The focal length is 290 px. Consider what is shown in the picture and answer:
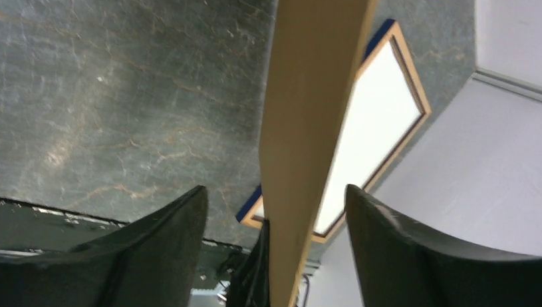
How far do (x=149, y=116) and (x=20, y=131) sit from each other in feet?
0.386

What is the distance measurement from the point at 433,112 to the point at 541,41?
252mm

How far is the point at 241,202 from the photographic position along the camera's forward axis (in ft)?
1.686

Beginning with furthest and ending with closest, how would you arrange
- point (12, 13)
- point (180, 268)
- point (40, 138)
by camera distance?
point (40, 138) > point (12, 13) > point (180, 268)

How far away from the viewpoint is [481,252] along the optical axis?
65mm

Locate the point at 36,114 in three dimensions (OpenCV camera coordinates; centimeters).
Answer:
(-22.7, -3.8, 28.2)

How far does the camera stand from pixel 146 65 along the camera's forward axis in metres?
0.313

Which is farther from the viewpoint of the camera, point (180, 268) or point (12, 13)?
point (12, 13)

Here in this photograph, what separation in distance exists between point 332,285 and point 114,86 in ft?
2.562

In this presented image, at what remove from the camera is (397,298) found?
0.082 m

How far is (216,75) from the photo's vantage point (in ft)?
1.190

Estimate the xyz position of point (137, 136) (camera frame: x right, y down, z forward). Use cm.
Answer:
(-16.0, -2.0, 34.8)

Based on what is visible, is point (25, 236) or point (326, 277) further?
point (326, 277)

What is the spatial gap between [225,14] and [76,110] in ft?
0.619

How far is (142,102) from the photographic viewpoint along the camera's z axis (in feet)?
1.084

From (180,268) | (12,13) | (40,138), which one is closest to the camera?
(180,268)

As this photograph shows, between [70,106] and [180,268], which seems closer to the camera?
[180,268]

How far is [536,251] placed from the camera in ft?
2.007

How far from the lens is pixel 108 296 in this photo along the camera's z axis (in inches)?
2.49

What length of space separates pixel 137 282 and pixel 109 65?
0.281 metres

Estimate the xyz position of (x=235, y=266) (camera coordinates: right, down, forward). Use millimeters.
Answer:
(-73, 233, 595)

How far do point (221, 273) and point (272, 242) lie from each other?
1.233 feet

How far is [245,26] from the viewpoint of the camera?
0.350m
